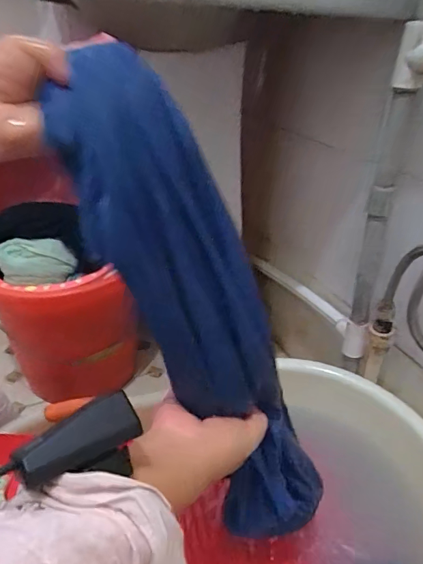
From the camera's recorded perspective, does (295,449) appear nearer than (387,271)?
Yes

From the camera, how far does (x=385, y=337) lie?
638mm

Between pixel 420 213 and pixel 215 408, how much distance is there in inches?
15.43

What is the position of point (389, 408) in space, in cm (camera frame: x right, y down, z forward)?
(25.4, 18.3, 61.7)

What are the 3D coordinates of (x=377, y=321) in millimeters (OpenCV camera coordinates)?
(246, 61, 644)

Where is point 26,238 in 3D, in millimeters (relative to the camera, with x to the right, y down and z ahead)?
(-313, -72, 712)

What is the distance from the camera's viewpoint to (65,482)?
21.8 centimetres

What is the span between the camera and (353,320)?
2.281ft

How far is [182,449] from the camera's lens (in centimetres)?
30.9

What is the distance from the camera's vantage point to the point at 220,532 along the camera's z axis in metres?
0.500

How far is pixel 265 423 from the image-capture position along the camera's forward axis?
36.8 centimetres

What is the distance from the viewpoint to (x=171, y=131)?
0.283 metres

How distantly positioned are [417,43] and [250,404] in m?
0.448

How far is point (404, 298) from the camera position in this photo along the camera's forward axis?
60.5 cm

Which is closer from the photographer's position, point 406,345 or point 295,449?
point 295,449

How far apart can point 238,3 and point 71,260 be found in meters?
0.450

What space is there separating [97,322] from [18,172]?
0.460 m

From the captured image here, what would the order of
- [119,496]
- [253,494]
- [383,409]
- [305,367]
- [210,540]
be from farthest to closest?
[305,367] > [383,409] > [210,540] > [253,494] > [119,496]

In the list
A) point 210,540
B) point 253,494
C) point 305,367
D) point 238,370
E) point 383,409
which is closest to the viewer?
point 238,370

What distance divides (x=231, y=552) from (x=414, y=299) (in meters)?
0.384

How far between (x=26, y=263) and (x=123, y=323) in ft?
0.617

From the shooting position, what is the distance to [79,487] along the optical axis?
21.7cm

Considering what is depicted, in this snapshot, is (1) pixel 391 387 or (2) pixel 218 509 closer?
(2) pixel 218 509
